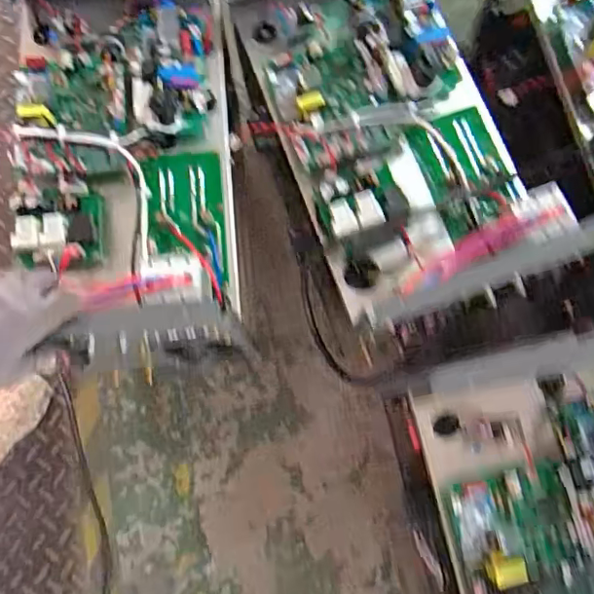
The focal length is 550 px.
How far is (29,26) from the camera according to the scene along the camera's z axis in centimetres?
65.3

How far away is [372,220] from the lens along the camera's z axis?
1.929ft

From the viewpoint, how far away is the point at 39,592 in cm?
85.2

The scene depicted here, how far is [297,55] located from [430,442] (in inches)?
18.40

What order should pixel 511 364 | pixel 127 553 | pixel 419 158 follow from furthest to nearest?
pixel 127 553
pixel 419 158
pixel 511 364

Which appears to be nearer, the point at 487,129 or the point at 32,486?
the point at 487,129

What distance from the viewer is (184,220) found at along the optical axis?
630mm

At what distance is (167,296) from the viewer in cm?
49.9

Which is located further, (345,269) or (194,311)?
(345,269)

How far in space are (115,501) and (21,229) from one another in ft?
1.618

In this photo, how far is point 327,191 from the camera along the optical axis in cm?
59.6

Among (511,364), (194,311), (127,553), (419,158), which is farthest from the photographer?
(127,553)

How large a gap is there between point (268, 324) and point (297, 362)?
79 millimetres

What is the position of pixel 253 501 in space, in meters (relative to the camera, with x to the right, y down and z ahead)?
(-0.068, 0.322, 0.875)

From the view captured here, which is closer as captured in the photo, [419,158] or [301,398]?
[419,158]

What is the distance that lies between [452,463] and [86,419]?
0.601 meters

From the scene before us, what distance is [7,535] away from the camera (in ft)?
2.836

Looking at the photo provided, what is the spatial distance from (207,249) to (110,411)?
0.424 metres

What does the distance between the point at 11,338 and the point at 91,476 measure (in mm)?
531

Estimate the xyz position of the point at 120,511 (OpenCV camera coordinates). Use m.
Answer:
(-0.278, 0.337, 0.873)

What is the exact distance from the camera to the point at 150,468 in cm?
88.7

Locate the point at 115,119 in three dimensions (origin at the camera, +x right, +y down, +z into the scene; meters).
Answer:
(-0.209, -0.205, 0.627)

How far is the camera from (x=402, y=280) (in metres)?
0.595
